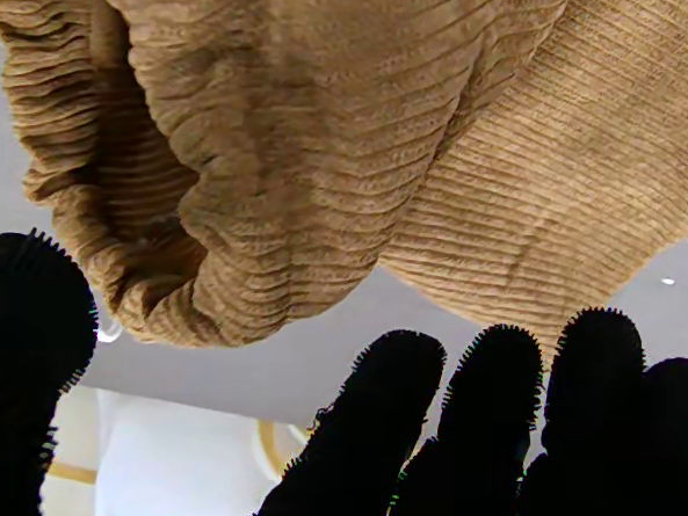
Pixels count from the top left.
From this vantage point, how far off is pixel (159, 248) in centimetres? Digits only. 15.9
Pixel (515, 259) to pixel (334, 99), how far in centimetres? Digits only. 12.2
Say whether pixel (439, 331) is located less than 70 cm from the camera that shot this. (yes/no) Yes
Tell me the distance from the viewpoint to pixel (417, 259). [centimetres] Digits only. 21.0
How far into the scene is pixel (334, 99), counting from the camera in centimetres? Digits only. 10.5
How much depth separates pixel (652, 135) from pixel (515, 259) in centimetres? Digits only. 3.5
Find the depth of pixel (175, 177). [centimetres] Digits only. 17.0
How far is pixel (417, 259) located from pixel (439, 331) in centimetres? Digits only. 12.7
